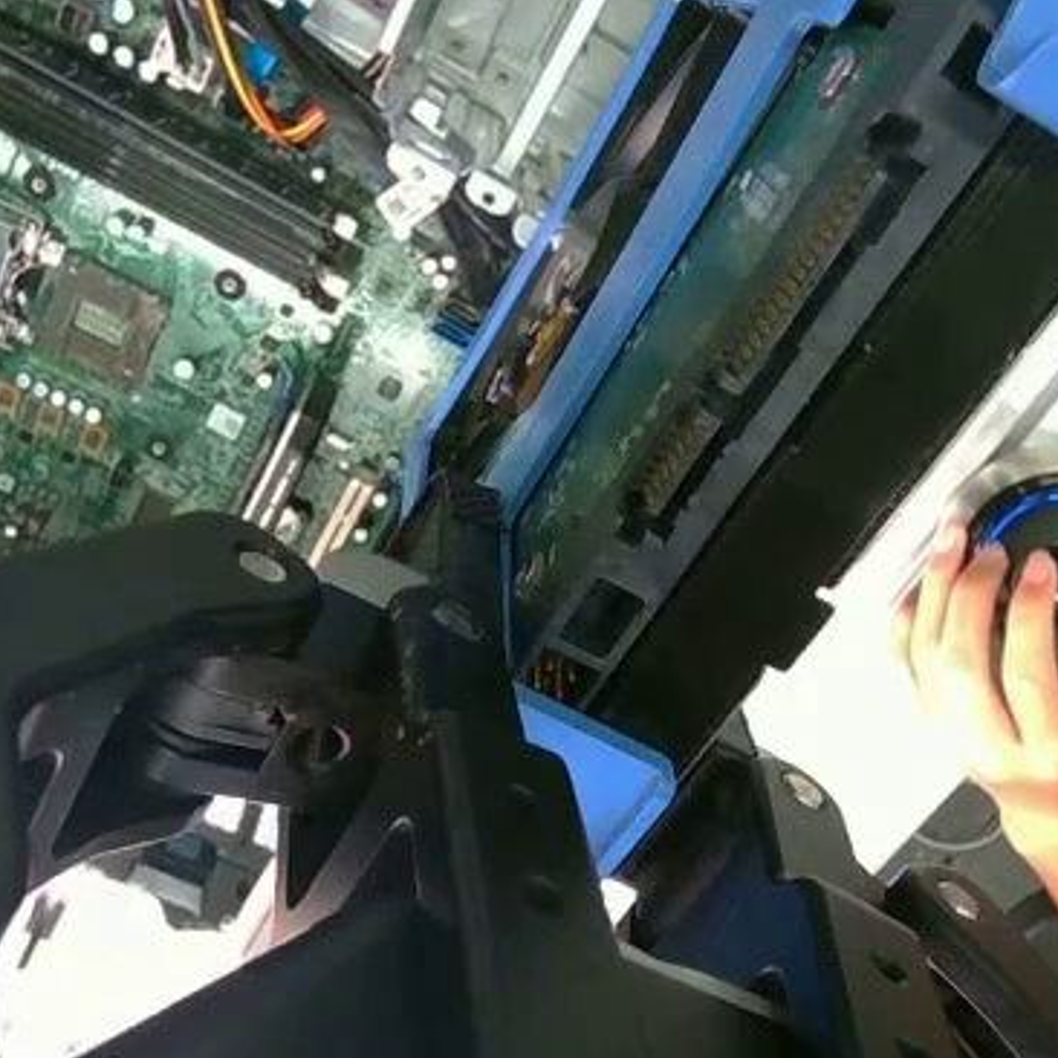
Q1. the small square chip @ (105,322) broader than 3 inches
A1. No.

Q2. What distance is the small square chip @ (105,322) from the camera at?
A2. Approx. 43.9 centimetres.

